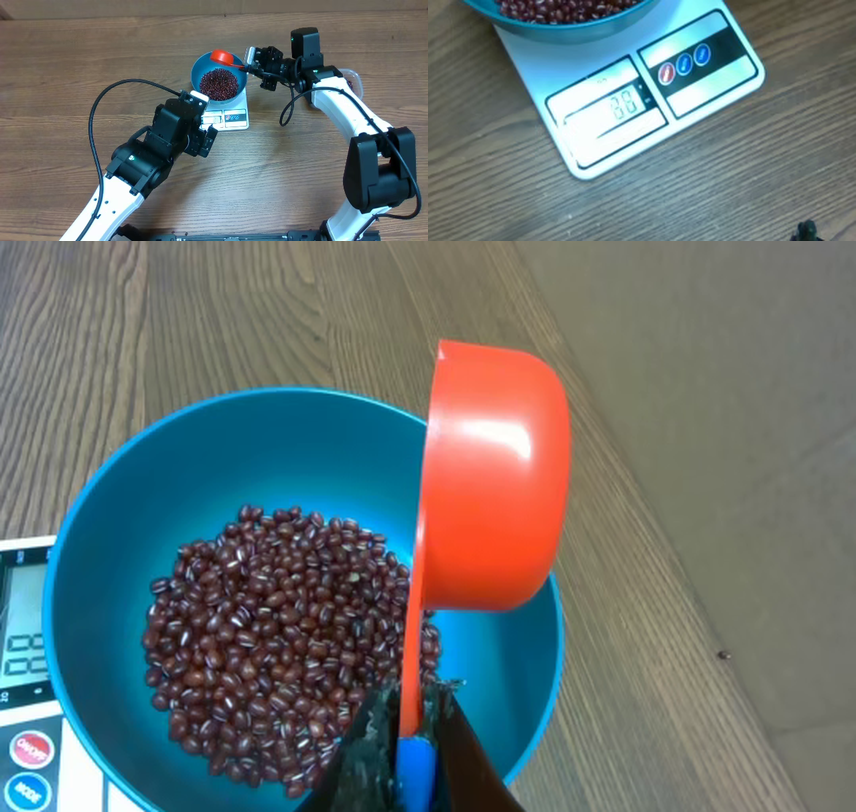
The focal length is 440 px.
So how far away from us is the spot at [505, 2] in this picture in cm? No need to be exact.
approximately 29 cm
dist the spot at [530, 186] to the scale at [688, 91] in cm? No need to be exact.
approximately 13 cm
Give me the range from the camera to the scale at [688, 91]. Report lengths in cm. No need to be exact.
approximately 31 cm
